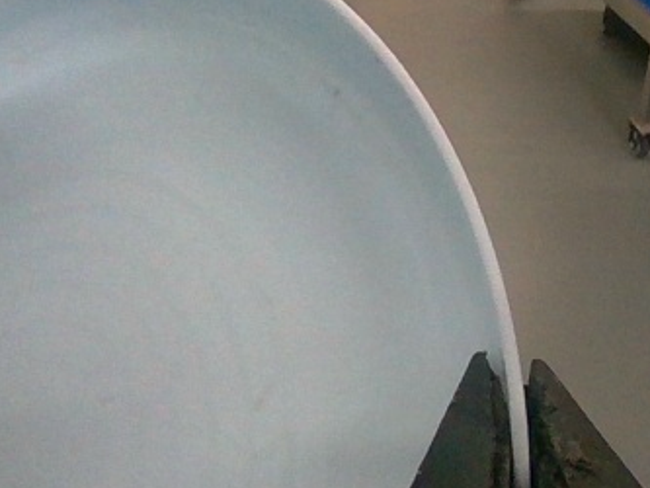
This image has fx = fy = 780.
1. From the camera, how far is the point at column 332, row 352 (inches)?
4.7
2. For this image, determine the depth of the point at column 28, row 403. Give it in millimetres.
143
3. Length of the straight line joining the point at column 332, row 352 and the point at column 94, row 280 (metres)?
0.048
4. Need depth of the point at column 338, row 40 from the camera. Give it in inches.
4.6
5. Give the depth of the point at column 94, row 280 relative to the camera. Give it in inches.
5.7
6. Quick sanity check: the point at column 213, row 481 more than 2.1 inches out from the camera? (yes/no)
Yes
